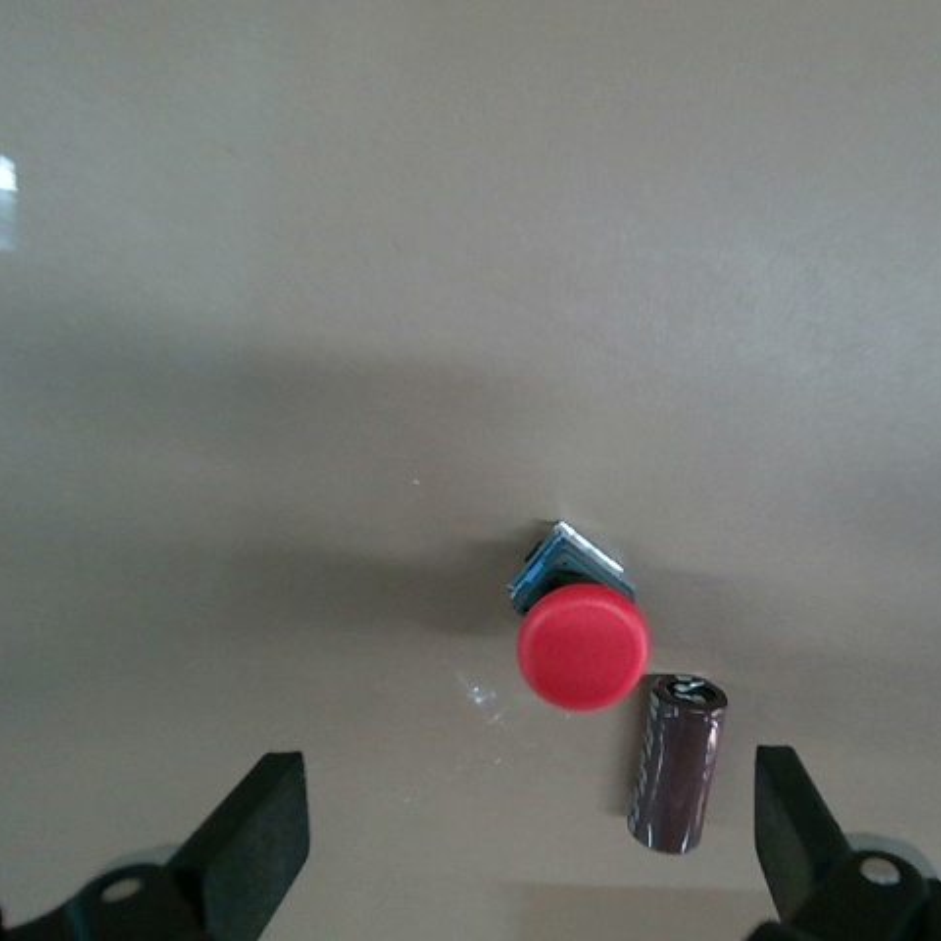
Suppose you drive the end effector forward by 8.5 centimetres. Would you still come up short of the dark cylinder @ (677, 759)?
Yes.
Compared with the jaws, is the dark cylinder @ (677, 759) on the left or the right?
Right.
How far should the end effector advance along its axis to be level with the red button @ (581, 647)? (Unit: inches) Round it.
About 2 inches.
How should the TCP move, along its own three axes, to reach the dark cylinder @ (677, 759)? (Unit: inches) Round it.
2 inches right, 2 inches down and 4 inches forward.
